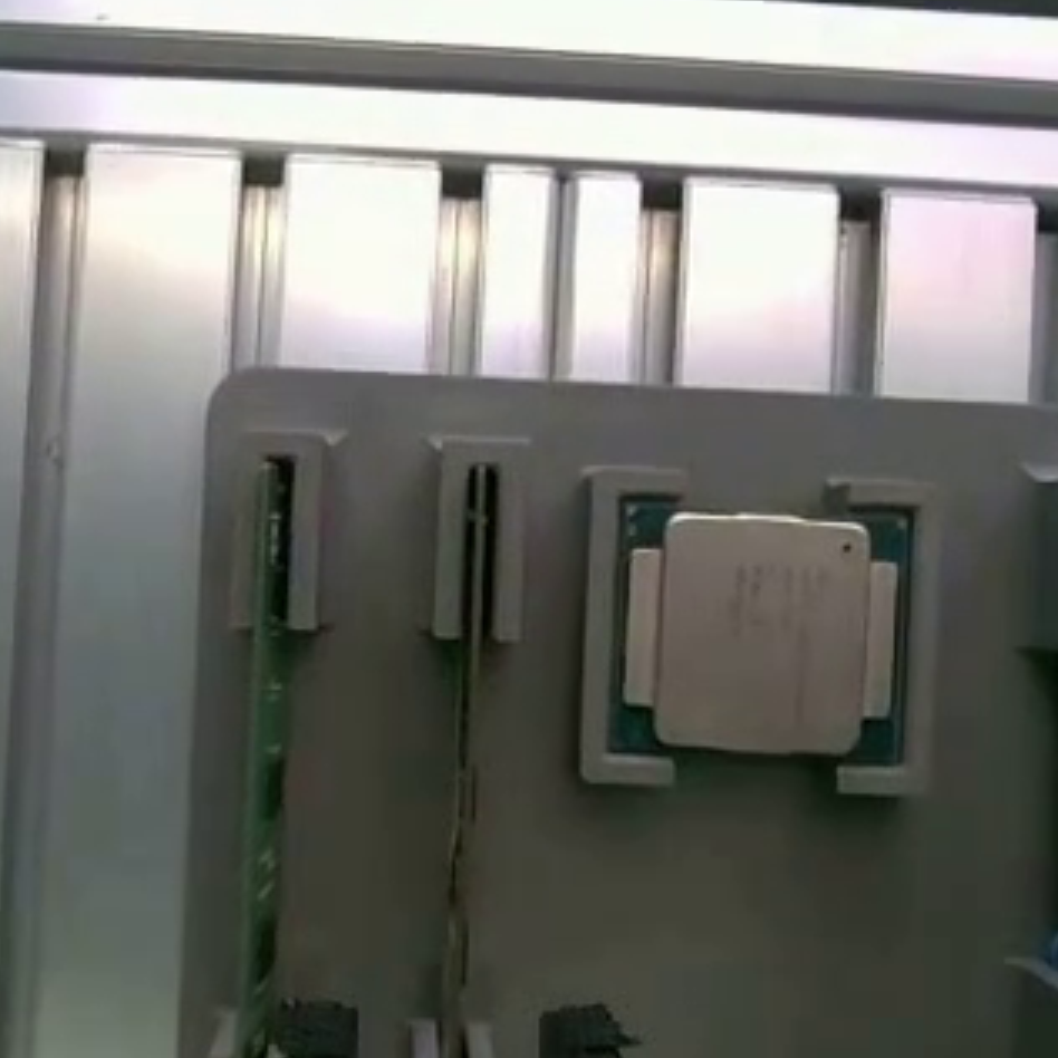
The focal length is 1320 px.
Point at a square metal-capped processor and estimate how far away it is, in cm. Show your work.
Location: (765, 611)
Edges: (758, 752), (767, 518)
Span in the image = sqrt((767 - 758)**2 + (752 - 518)**2) = 234 px
Physical span ~ 4.3 cm
Distance from the camera = focal length * physical span / span in the image = 1320 * 4.3 / 234 = 24.3 cm
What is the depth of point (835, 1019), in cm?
25.2
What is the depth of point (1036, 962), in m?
0.251
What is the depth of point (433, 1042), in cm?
24.2
